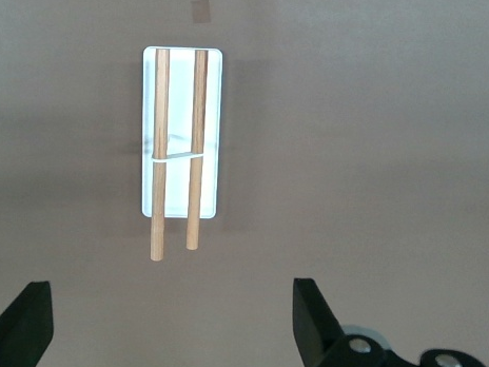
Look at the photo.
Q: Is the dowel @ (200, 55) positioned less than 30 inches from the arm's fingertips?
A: yes
